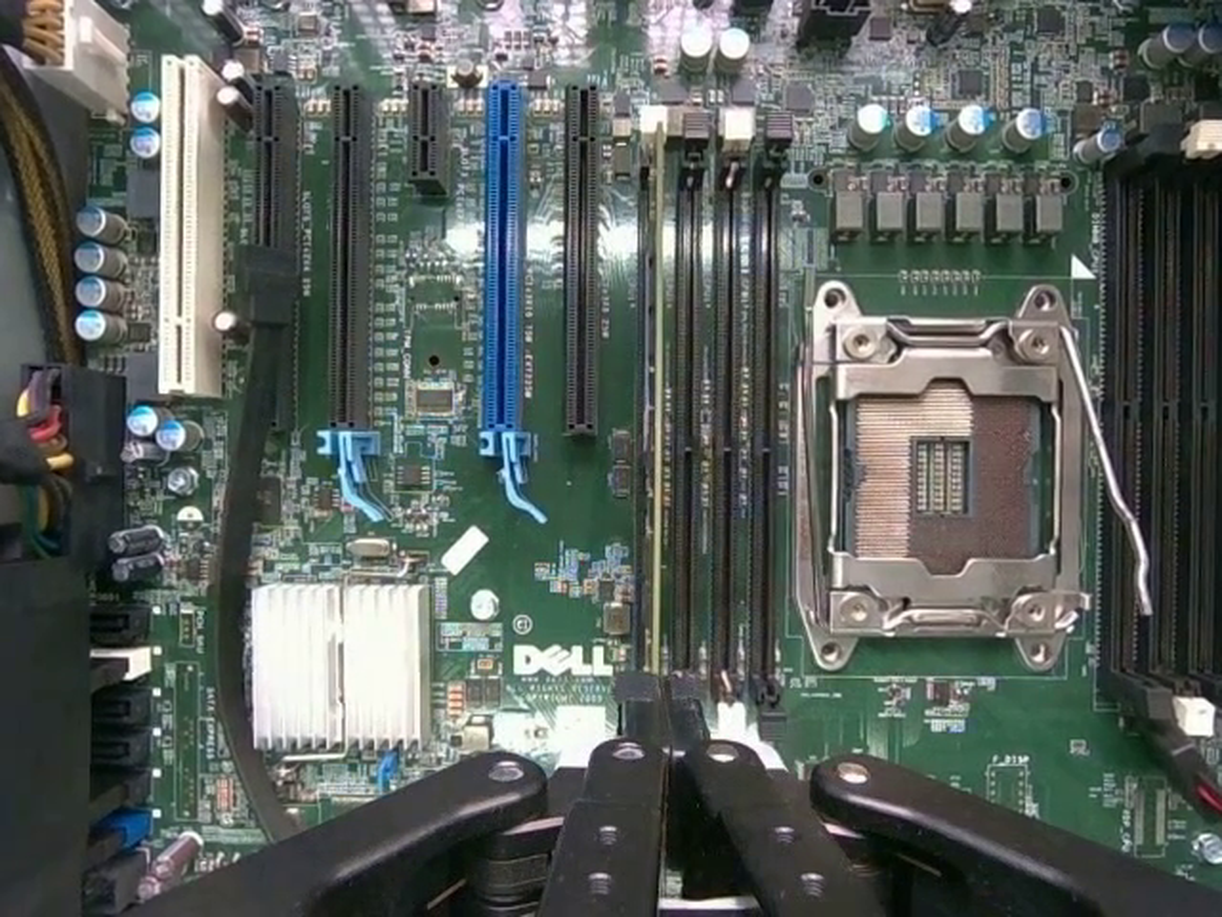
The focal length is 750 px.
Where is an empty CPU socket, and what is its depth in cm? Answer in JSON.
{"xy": [942, 478], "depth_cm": 19.9}
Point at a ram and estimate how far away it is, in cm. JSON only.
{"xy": [653, 400], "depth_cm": 19.9}
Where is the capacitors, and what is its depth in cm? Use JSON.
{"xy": [972, 123], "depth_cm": 19.3}
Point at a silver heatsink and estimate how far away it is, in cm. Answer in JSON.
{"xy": [342, 665], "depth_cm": 19.4}
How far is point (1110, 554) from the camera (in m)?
0.198
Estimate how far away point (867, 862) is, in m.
0.096
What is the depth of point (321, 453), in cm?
18.8
